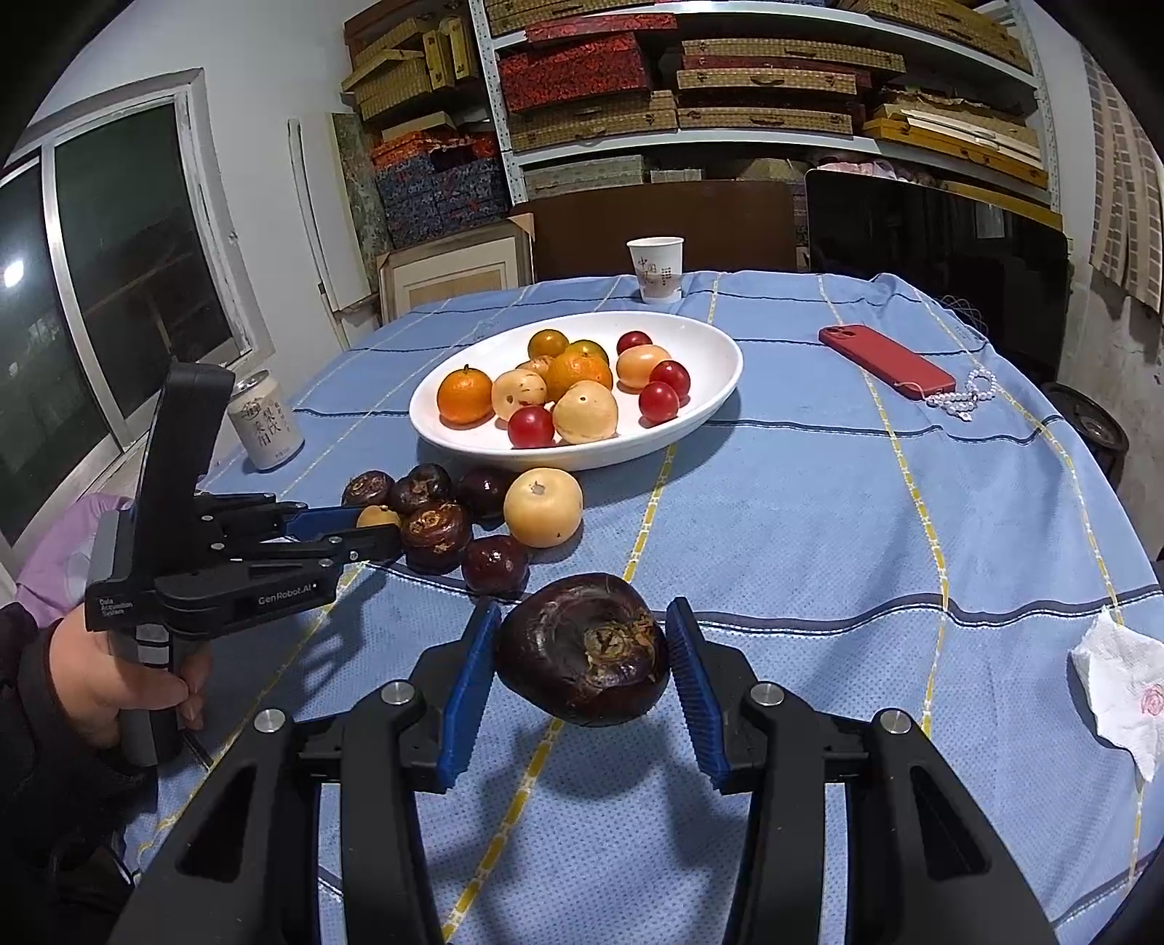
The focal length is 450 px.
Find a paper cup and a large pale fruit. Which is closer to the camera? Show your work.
Paper cup: at (657, 270), depth ~ 50.5 cm
Large pale fruit: at (544, 507), depth ~ 21.9 cm
Compare the depths: 21.9 < 50.5
Answer: large pale fruit
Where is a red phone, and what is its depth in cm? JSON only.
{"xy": [885, 362], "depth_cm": 32.9}
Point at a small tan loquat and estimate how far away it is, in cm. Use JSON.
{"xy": [379, 518], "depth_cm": 24.2}
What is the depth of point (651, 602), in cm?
19.9
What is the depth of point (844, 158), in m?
0.890
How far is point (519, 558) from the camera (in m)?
0.211
